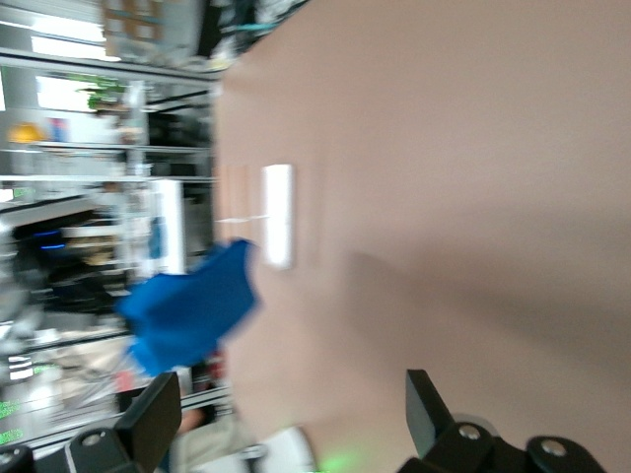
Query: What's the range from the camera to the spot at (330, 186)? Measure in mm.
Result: around 682 millimeters
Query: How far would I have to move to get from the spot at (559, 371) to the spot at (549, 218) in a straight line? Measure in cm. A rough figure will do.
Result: around 15 centimeters
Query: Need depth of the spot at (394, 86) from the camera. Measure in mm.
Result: around 524 millimeters
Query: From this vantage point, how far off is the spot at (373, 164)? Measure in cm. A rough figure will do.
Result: around 58 centimeters
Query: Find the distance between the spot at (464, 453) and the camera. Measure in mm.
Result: around 96 millimeters
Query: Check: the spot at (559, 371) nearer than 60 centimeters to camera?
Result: yes
